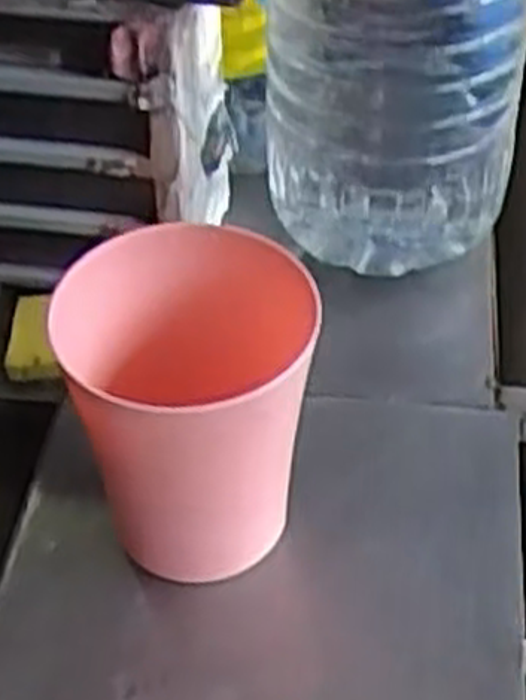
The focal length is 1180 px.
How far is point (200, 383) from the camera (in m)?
0.65
